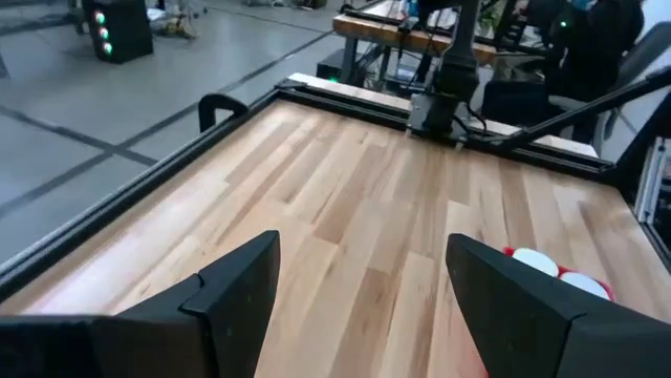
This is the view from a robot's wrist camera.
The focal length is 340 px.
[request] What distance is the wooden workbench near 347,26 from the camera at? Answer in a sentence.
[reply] I'd estimate 1666 mm.
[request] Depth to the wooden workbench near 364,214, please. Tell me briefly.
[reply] About 499 mm from the camera.
